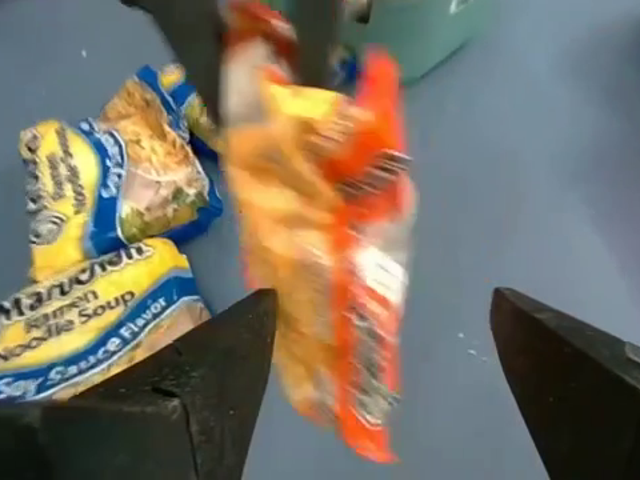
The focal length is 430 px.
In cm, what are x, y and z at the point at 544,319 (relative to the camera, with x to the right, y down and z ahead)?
(4.4, 1.6, 8.3)

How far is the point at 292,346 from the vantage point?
12.1 centimetres

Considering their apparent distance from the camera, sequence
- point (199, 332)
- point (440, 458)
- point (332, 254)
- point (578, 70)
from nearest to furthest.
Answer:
point (199, 332)
point (332, 254)
point (440, 458)
point (578, 70)

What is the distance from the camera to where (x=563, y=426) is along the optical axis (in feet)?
0.248

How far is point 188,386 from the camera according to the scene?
64 millimetres

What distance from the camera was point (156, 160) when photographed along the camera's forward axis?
26.8cm

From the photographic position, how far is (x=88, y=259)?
24.7 centimetres

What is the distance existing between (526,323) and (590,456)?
2.6 centimetres

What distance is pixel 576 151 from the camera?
11.36 inches

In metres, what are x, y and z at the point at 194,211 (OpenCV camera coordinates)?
(-0.072, -0.017, 0.259)

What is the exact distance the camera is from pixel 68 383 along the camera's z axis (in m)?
0.203

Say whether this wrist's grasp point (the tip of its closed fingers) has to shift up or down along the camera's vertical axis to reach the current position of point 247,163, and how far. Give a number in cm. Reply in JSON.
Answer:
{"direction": "up", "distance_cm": 3.6}

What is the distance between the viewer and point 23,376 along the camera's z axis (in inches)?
8.22

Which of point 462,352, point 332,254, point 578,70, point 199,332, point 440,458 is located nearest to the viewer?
point 199,332

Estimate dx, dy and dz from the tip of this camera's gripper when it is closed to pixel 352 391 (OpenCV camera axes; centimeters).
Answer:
(-1.0, 2.2, 0.9)

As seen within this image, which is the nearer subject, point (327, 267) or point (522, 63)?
point (327, 267)

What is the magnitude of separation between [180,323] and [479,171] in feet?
0.676

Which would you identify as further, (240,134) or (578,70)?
(578,70)

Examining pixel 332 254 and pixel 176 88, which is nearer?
pixel 332 254

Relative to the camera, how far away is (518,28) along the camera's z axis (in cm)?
36.3

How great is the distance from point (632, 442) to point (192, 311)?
0.644 feet

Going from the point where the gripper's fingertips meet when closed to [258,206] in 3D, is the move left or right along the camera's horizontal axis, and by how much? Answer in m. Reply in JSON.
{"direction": "left", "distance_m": 0.034}

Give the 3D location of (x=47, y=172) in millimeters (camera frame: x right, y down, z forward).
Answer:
(-163, -40, 274)

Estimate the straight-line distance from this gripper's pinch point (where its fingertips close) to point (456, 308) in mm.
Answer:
143

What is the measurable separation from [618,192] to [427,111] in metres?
0.140

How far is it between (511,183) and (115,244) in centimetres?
24.3

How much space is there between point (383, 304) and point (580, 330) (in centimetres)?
4.5
